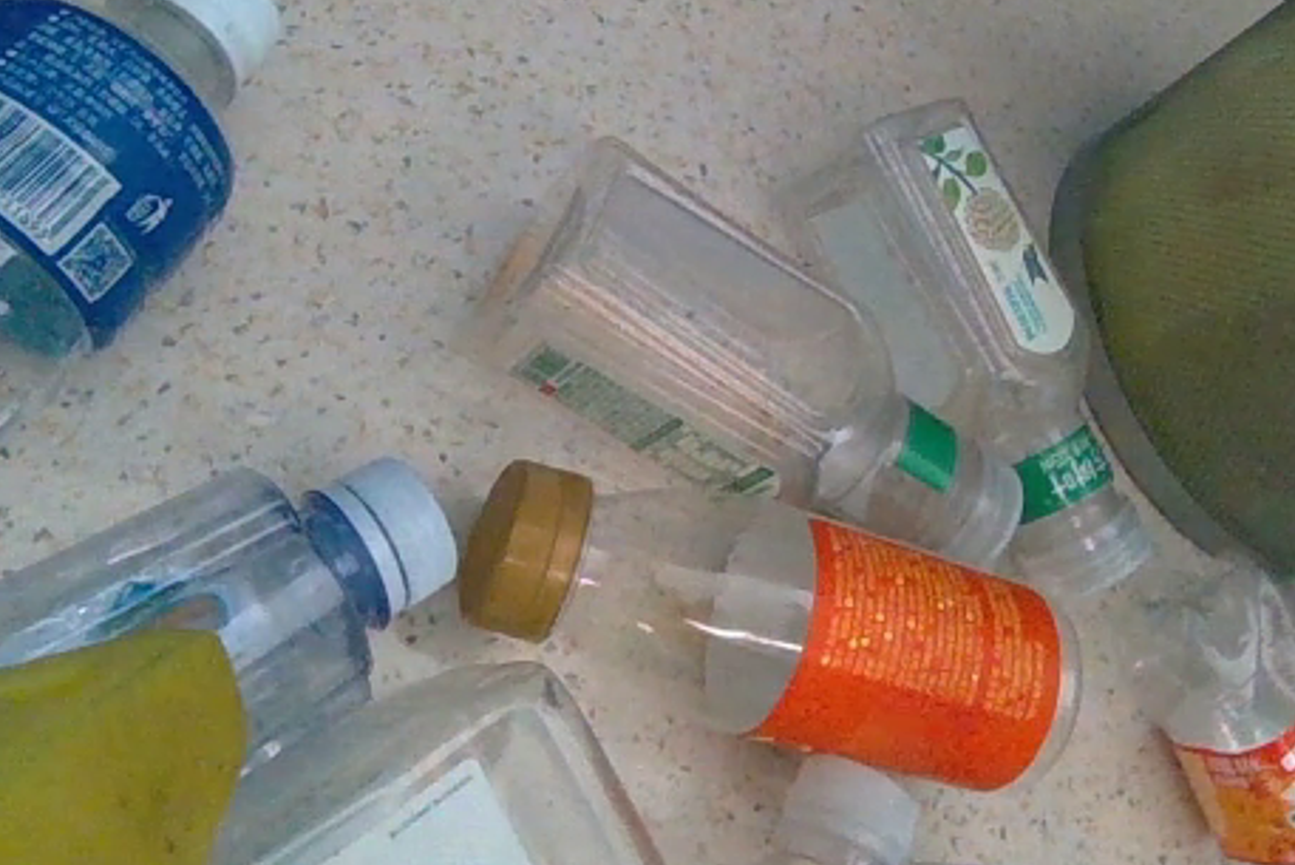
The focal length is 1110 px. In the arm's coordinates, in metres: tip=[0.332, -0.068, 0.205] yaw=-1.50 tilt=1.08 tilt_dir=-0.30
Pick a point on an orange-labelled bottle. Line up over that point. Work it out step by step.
Orange-labelled bottle: pixel (891, 653)
Where the gripper would land: (332, 784)
Gap right in the picture ≈ 0.122 m
Gap up in the picture ≈ 0.034 m
Picture right, in the arm's axes = (cos(yaw), sin(yaw)) = (cos(-1.50), sin(-1.50)) = (0.071, -0.997)
Picture up, in the arm's axes = (-sin(yaw), cos(yaw)) = (0.997, 0.071)
Move = gap right * picture right + gap up * picture up = 0.122 * (0.071, -0.997) + 0.034 * (0.997, 0.071) = (0.043, -0.119) m
Target = tip + move = (0.332, -0.068) + (0.043, -0.119) = (0.375, -0.187) m
Distance to move = sqrt(0.043^2 + (-0.119)^2) = 0.127 m
Lined up already (within 0.02 m)? 0.127 >= 0.02, so no
